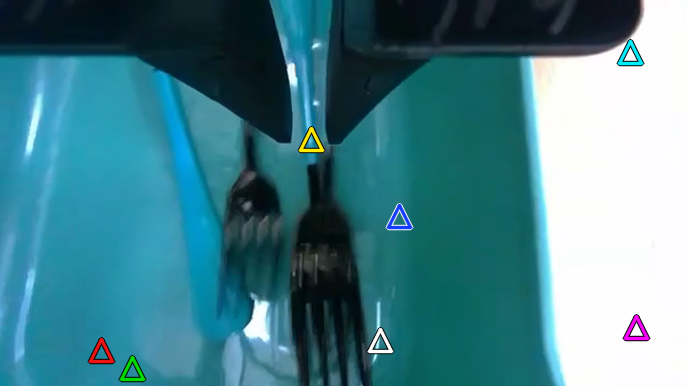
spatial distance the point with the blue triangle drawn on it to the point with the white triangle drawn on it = 49 mm
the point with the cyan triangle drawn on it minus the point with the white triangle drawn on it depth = 29 mm
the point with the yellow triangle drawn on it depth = 143 mm
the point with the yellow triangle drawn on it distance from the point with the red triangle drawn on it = 114 mm
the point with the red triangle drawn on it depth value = 130 mm
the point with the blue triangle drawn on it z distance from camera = 145 mm
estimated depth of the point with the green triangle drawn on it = 129 mm
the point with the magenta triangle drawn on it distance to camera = 138 mm
